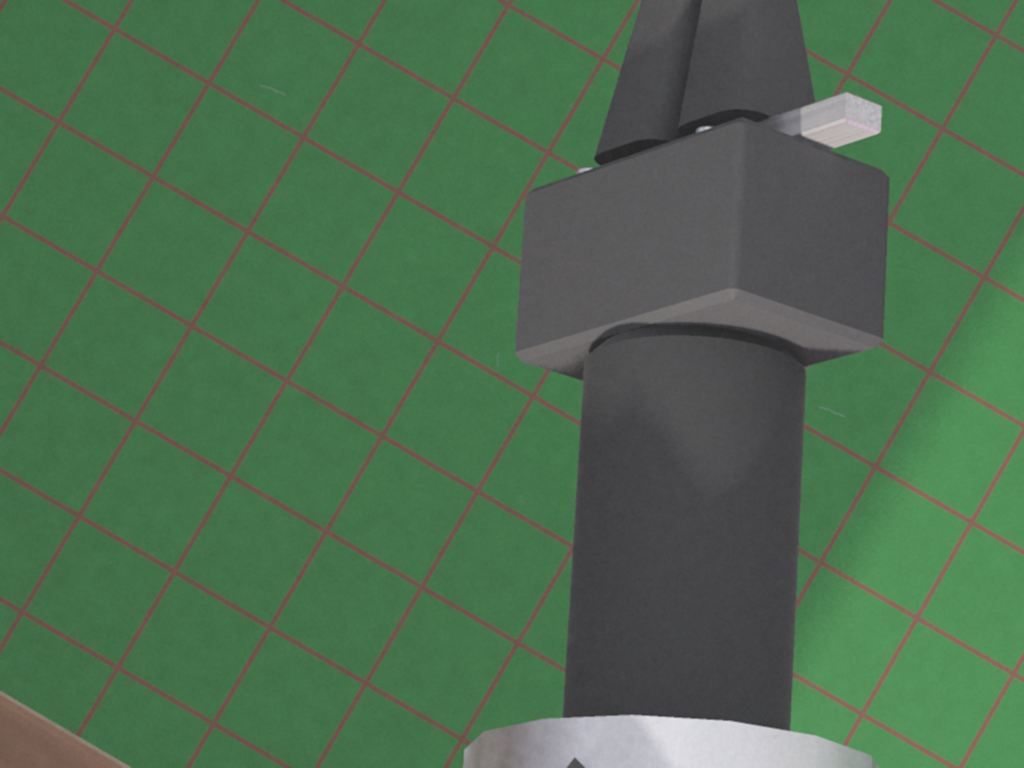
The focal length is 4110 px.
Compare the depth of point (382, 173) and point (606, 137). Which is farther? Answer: point (382, 173)
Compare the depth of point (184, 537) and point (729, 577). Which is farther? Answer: point (184, 537)
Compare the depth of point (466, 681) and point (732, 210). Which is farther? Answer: point (466, 681)
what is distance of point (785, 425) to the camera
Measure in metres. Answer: 0.759 m
